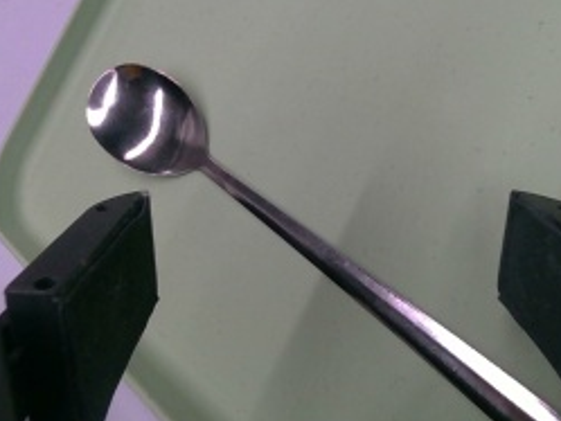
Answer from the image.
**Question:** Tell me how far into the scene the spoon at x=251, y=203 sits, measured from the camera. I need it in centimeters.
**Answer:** About 15.5 cm.

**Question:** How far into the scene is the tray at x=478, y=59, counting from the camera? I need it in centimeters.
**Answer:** 12.8 cm.

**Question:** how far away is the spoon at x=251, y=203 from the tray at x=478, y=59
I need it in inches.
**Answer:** Approximately 3.0 in.

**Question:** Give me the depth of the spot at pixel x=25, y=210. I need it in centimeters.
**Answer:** About 21.6 cm.

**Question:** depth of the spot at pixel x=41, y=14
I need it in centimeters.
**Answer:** 26.1 cm from the camera.

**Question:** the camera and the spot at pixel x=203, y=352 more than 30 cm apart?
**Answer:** No

